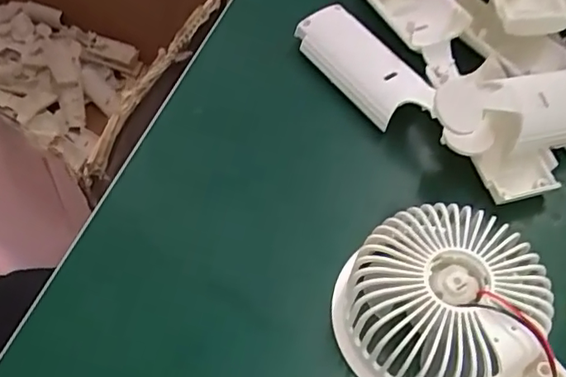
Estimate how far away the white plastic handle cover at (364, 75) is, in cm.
31.5
